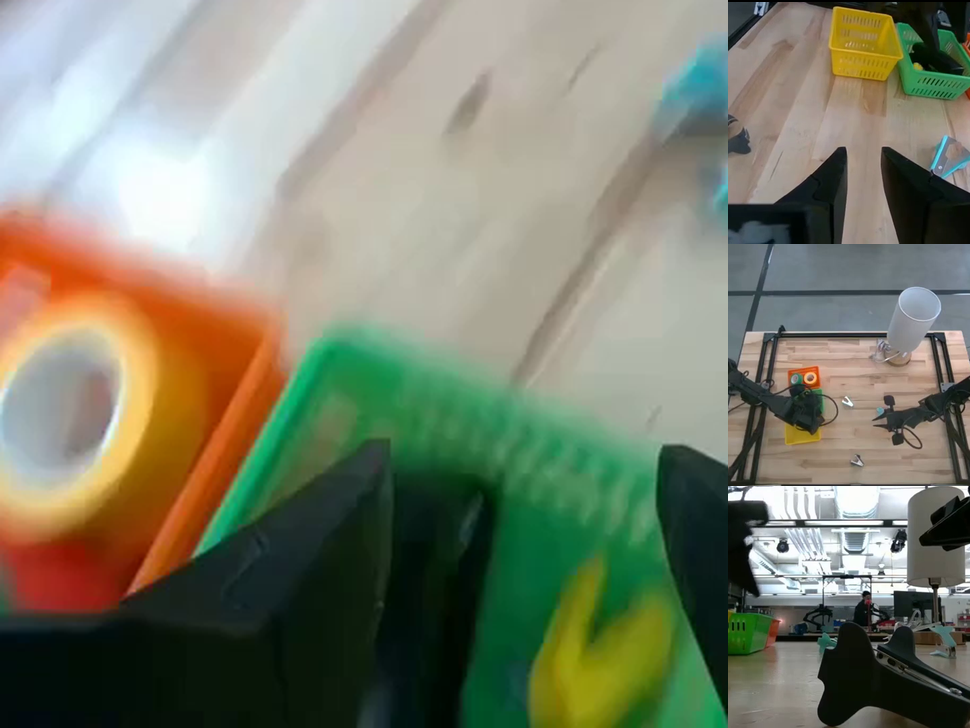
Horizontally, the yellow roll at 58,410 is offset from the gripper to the left.
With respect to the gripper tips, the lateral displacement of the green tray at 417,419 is 23 mm left.
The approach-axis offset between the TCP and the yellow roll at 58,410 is 93 mm.
